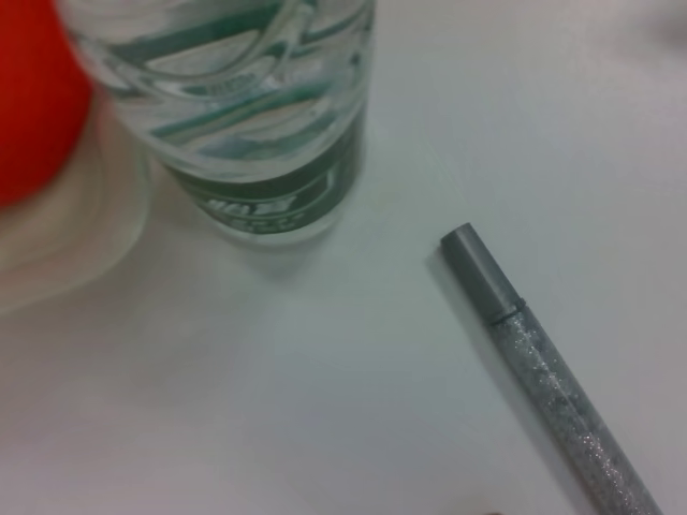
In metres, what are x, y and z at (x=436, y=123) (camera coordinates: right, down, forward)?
(0.036, -0.048, 0.232)

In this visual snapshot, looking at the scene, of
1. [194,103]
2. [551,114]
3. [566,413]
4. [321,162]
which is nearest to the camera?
[194,103]

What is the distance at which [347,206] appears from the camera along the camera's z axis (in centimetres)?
22.7

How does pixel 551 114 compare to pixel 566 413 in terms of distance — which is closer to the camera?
pixel 566 413

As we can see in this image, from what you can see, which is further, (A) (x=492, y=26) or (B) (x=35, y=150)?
(A) (x=492, y=26)

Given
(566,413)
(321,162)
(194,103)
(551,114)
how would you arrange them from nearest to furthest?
1. (194,103)
2. (321,162)
3. (566,413)
4. (551,114)

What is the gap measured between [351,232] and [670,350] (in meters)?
0.11

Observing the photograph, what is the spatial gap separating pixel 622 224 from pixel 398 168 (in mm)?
78

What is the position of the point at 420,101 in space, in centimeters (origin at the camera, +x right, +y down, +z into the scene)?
(3.0, -5.7, 23.4)

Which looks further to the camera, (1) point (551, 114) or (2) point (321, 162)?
(1) point (551, 114)

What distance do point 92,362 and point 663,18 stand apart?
0.767 ft

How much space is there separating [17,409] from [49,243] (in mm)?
56

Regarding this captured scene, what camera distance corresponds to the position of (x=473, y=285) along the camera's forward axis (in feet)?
0.70

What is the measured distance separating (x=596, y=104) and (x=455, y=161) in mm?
53

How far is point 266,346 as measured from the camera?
0.721ft

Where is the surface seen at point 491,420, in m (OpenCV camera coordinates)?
(0.051, 0.052, 0.214)

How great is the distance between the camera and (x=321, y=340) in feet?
0.72

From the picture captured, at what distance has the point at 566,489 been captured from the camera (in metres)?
0.21

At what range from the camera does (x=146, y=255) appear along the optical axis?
0.743ft

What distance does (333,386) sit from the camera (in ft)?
0.71

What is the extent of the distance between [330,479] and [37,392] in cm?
10.1

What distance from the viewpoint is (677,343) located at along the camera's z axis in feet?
0.71

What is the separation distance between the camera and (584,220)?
0.737 feet
